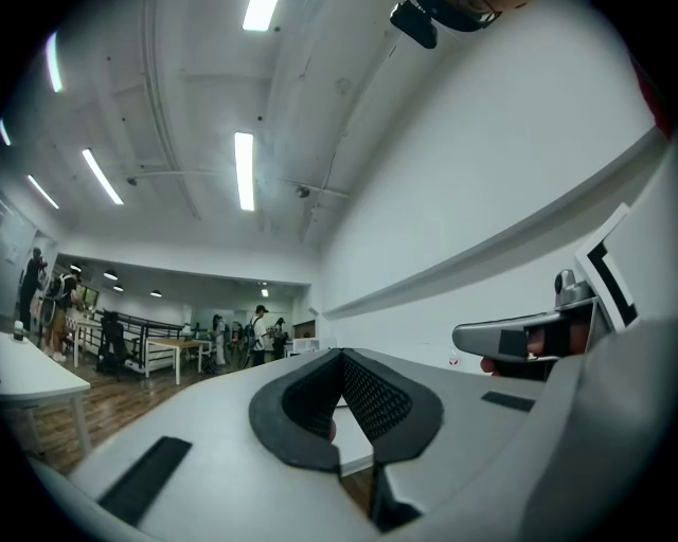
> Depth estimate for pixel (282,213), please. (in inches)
112.2 in
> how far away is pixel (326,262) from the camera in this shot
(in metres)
3.021 m
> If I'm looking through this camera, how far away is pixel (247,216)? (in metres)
2.901 m
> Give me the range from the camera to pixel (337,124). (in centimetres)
149.6 cm
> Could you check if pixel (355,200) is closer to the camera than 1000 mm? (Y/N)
N
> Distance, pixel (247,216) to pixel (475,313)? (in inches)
145.3 in
